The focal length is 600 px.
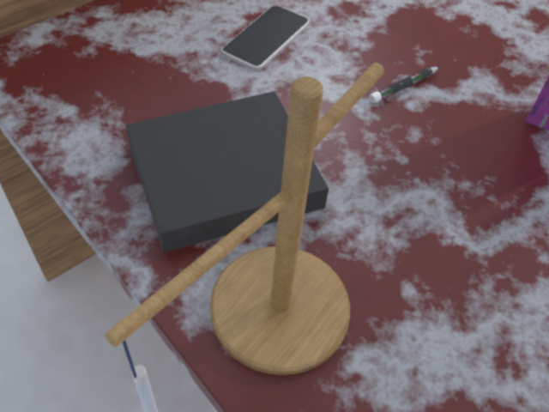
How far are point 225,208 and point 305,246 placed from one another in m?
0.103

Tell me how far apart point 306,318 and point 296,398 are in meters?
0.081

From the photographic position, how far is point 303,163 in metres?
0.444

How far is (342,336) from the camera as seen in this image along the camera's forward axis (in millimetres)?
614

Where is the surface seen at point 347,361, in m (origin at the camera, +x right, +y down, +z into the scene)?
(0.074, 0.156, 0.611)

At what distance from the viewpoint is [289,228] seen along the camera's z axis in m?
0.509

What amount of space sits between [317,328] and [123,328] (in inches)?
11.42

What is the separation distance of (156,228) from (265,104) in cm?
22.1

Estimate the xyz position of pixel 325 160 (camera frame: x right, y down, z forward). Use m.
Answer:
(0.065, -0.059, 0.778)

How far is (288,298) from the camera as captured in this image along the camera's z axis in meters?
0.607

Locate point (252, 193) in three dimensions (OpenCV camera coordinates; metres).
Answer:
(-0.025, -0.014, 0.688)

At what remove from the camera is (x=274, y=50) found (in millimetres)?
896

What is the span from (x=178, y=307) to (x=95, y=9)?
55.6 cm

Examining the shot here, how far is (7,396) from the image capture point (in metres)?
1.190

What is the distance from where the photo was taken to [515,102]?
86.3 centimetres

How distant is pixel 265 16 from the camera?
0.946m

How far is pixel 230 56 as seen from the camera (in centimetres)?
88.6

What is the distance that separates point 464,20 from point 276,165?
469 millimetres
